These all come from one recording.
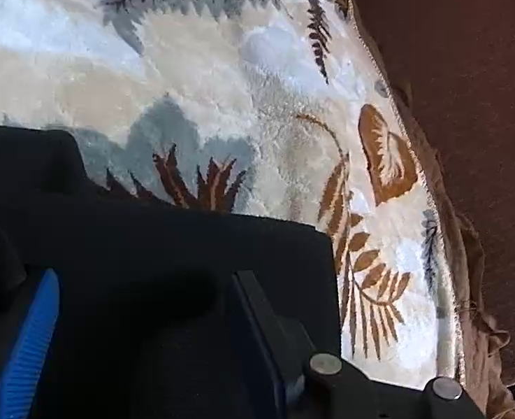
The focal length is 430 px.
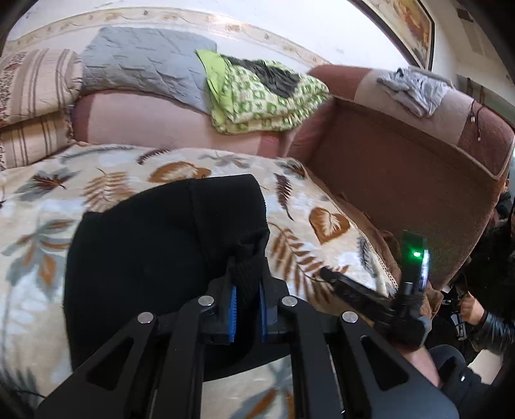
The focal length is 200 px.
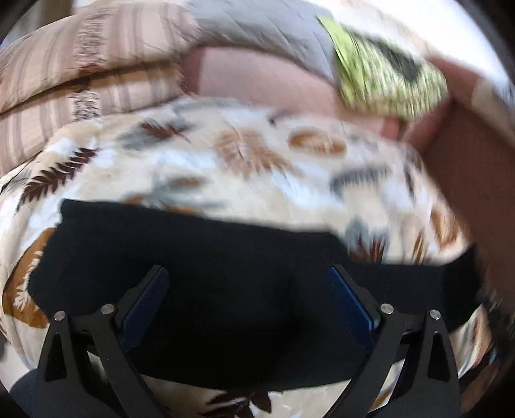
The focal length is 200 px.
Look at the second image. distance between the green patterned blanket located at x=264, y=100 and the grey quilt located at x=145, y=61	42.0 centimetres
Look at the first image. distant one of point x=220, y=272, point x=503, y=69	point x=503, y=69
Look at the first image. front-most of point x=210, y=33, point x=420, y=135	point x=210, y=33
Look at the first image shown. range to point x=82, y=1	19.0 centimetres
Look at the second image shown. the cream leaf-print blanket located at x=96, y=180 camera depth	30.8 centimetres
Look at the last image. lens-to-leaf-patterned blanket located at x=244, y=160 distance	28.9 centimetres
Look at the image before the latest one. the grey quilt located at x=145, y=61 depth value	43.7 centimetres
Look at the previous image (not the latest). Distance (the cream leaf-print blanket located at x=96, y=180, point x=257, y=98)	50.4 centimetres
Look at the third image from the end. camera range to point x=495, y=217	54.4 centimetres
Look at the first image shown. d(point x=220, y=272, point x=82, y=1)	15.6 centimetres
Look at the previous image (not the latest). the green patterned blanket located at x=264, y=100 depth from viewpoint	56.1 centimetres
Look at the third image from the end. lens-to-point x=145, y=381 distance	11.8 centimetres
